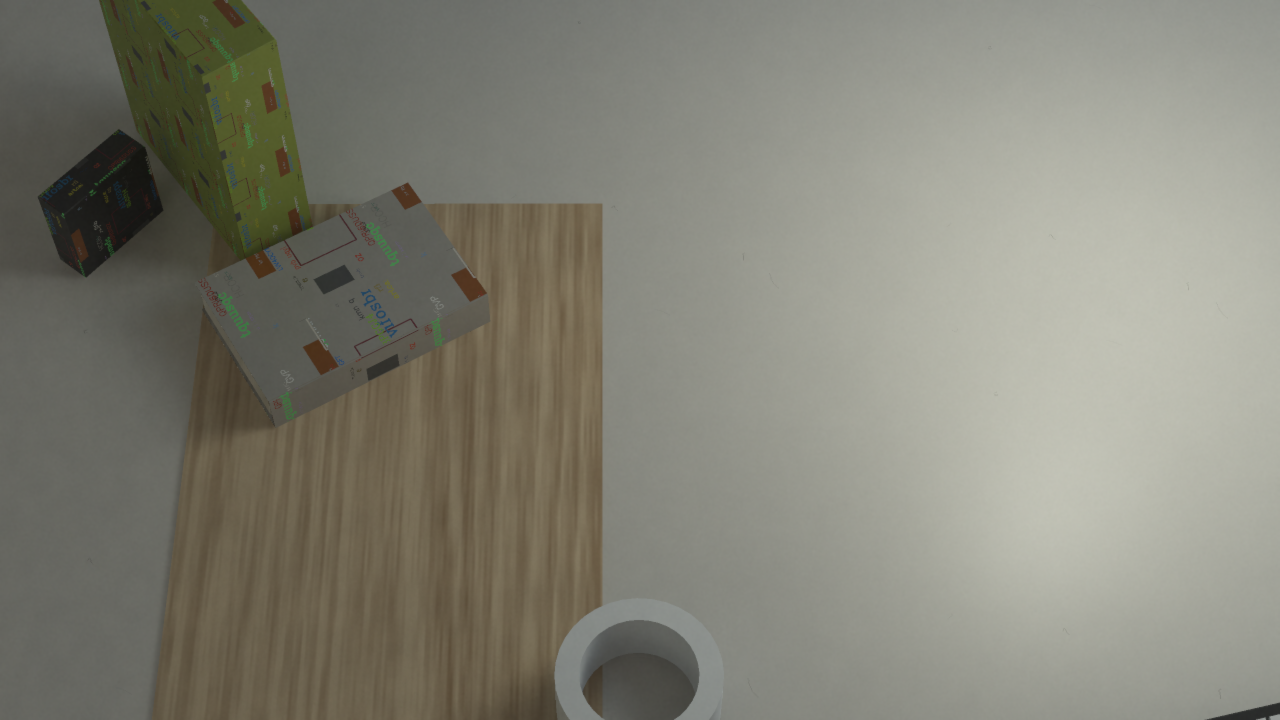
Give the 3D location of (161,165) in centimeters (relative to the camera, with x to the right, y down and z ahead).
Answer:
(-36.5, -14.8, 165.0)

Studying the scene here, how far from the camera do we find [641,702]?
1408 mm

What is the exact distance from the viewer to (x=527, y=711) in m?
1.401

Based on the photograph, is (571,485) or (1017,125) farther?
(1017,125)

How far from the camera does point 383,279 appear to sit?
1549 mm

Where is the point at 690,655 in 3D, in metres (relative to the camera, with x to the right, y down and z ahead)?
(0.032, 0.189, 1.385)

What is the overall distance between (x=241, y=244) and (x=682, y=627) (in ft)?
1.465

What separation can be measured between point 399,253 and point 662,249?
0.645 ft

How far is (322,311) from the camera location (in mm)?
1533

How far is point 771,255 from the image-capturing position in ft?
5.275

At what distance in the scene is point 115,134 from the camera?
5.143 feet

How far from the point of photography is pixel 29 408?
1528 millimetres

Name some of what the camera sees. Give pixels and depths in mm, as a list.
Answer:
- box [101,203]: 1556 mm

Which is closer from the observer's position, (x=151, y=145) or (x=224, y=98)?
(x=224, y=98)

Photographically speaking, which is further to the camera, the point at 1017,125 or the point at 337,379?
the point at 1017,125

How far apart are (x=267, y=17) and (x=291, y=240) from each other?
0.840 ft

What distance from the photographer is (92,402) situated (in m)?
1.531

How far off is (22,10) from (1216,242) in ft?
3.132
